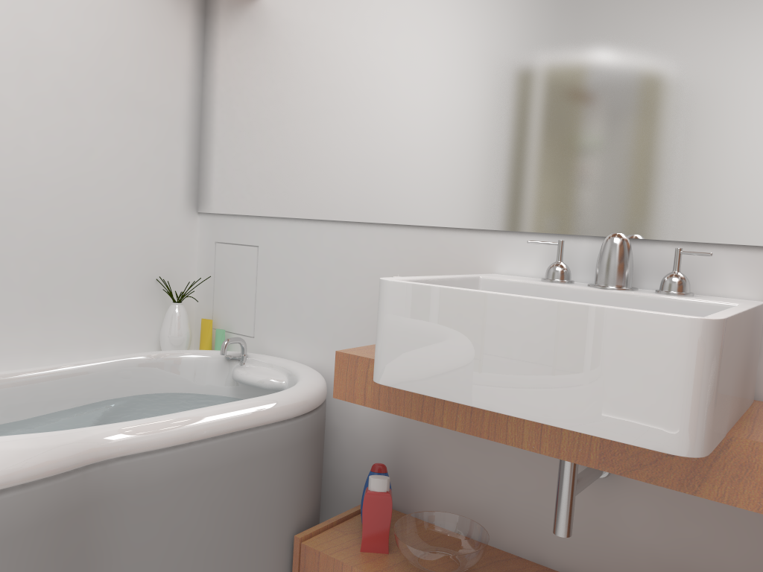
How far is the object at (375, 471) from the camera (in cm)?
191.2
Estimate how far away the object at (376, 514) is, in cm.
176.7
